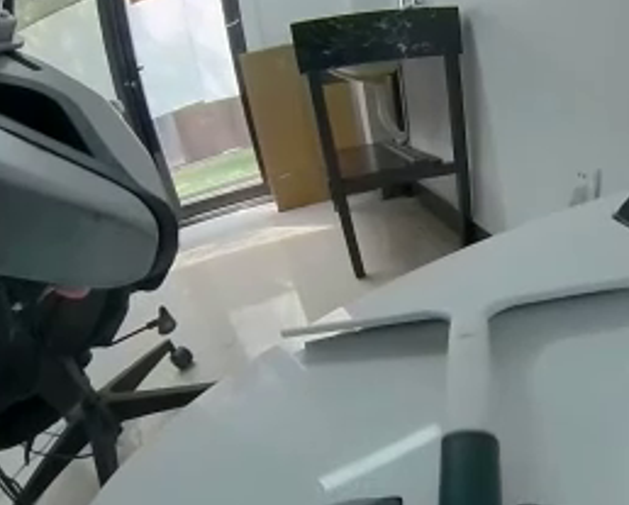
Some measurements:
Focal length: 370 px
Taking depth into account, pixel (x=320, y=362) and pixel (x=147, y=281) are 12 centimetres apart.
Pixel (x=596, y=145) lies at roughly 56 centimetres from the camera.
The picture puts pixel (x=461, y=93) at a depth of 115 centimetres.
